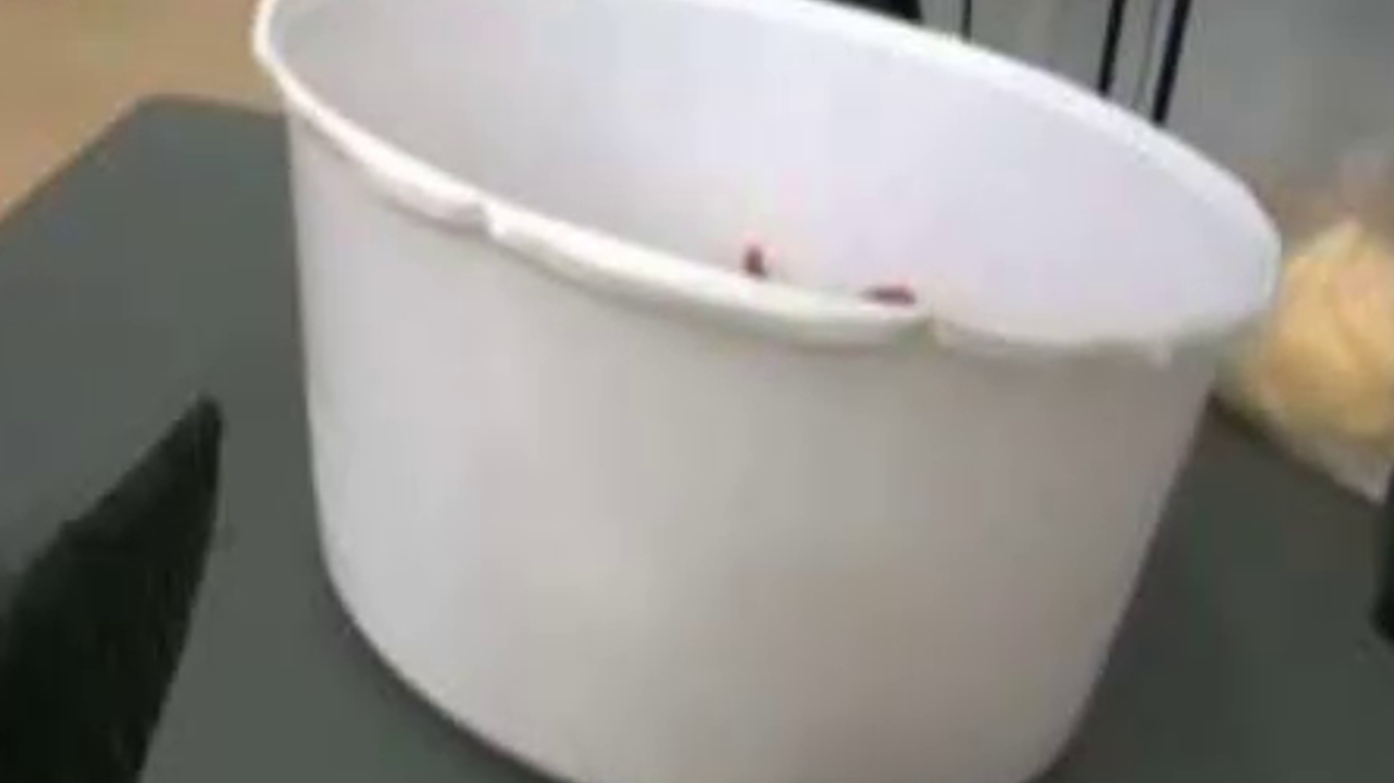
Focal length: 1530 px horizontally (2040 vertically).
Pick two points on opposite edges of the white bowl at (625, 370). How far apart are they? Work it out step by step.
True size ≈ 17.1 cm
Edge pixels: (302, 270), (1151, 534)
Size in pixels = √((1151 − 302)² + (534 − 270)²) = 889 px
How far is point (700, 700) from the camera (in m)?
0.278
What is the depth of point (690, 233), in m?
0.443
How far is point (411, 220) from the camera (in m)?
0.261
